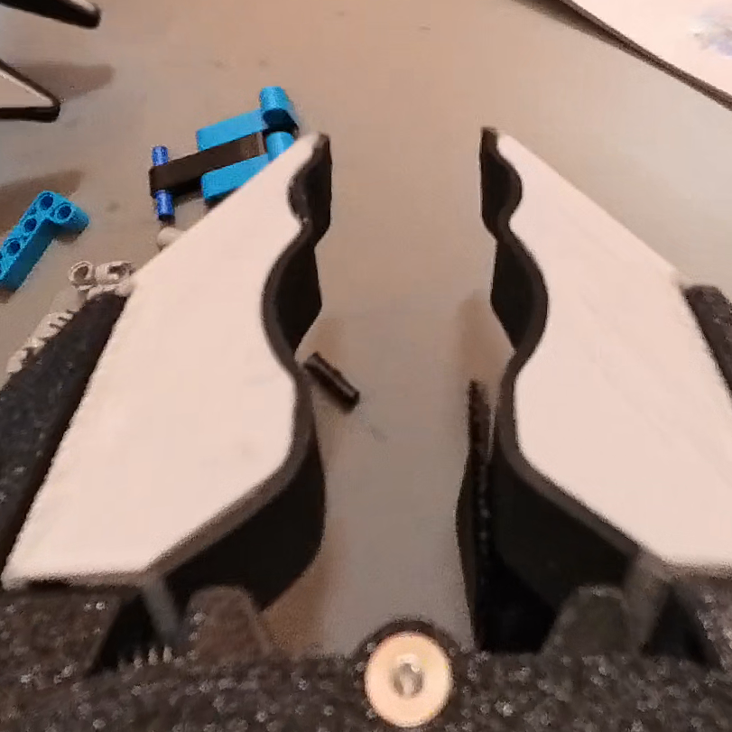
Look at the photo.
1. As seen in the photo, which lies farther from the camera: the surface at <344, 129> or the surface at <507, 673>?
surface at <344, 129>
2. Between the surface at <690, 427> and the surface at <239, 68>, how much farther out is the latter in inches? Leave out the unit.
5.7
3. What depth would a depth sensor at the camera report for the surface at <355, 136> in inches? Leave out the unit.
8.0
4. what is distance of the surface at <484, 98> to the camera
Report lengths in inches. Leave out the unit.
7.6
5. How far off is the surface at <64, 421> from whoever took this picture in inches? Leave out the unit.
3.2
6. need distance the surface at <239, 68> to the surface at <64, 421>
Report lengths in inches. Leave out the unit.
6.8
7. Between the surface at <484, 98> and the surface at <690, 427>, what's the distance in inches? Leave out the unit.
5.7
